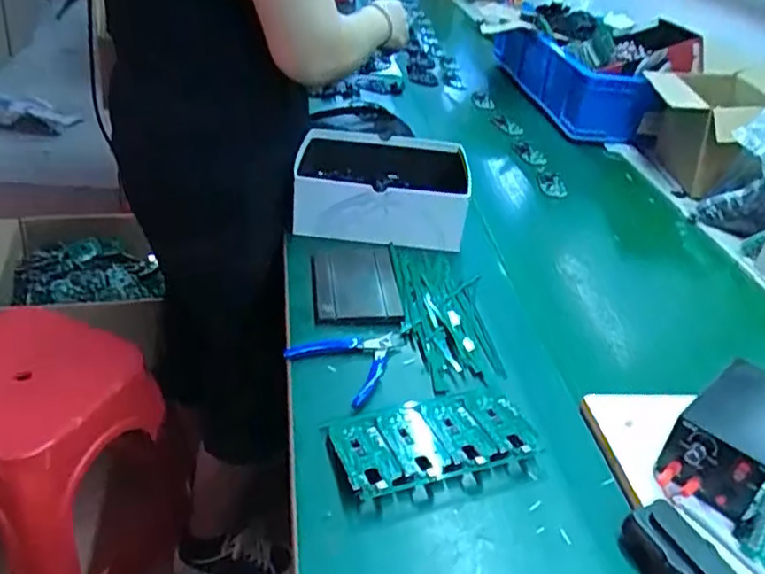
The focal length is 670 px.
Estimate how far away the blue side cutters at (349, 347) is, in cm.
73.4
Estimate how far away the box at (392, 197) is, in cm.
103.8
